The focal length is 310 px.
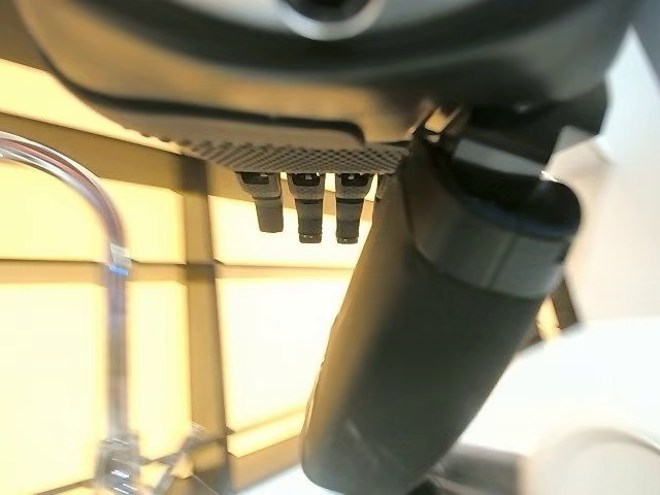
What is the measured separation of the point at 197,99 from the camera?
0.052 m

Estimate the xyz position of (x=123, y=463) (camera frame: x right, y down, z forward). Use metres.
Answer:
(-0.209, 0.191, 0.298)

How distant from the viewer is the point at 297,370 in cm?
56.5

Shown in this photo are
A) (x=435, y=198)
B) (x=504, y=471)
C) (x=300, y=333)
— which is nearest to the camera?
(x=435, y=198)

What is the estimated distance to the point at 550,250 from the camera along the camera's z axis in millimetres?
62

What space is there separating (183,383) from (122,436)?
5.62 inches

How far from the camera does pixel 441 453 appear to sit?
0.085 m

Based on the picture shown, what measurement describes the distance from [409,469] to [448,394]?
3.0 cm

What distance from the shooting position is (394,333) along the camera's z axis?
71mm

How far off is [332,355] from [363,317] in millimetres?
17

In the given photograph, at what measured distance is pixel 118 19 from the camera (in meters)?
0.041

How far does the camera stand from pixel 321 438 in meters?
0.092

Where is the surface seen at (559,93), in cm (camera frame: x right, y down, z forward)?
(3.5, -2.7, 5.1)

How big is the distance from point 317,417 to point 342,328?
31mm

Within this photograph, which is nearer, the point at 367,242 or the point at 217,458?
the point at 367,242

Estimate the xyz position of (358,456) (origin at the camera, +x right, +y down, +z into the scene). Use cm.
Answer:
(0.4, 5.5, 8.9)

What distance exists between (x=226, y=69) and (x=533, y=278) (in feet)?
0.216

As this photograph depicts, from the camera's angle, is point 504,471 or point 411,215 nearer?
point 411,215

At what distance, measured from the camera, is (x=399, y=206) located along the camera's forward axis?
0.214 feet

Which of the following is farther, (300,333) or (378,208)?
(300,333)

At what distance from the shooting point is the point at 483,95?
0.166ft

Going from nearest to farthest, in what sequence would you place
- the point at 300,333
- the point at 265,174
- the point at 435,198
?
the point at 435,198 → the point at 265,174 → the point at 300,333
